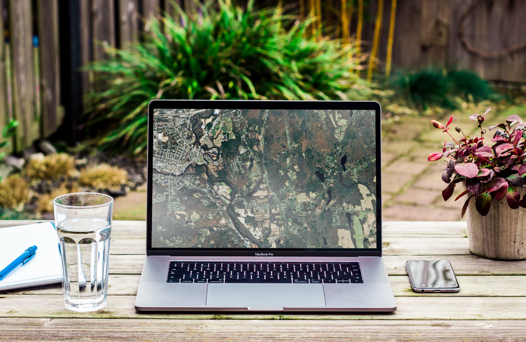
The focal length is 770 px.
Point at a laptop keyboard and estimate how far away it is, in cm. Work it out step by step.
Location: (265, 272)
Endpoints: (168, 272), (360, 273)
Size in the image = sqrt((360 - 168)^2 + (273 - 272)^2) = 192 px
Physical size ≈ 27.3 cm
Distance from the camera = focal length * physical size / size in the image = 770 * 27.3 / 192 = 109.5 cm
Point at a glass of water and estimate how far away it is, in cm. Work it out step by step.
Location: (85, 248)
Endpoints: (82, 192), (86, 311)
Size in the image = sqrt((86 - 82)^2 + (311 - 192)^2) = 119 px
Physical size ≈ 15.9 cm
Distance from the camera = focal length * physical size / size in the image = 770 * 15.9 / 119 = 102.9 cm
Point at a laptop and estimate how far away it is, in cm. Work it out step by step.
Location: (263, 207)
Endpoints: (147, 203), (379, 212)
Size in the image = sqrt((379 - 147)^2 + (212 - 203)^2) = 232 px
Physical size ≈ 34.1 cm
Distance from the camera = focal length * physical size / size in the image = 770 * 34.1 / 232 = 113.2 cm
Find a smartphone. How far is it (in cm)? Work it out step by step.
Location: (432, 276)
Endpoints: (406, 268), (458, 283)
Size in the image = sqrt((458 - 406)^2 + (283 - 268)^2) = 54 px
Physical size ≈ 7.8 cm
Distance from the camera = focal length * physical size / size in the image = 770 * 7.8 / 54 = 111.2 cm
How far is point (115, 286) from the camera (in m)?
1.09
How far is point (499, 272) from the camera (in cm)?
113.4
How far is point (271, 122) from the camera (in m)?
1.14
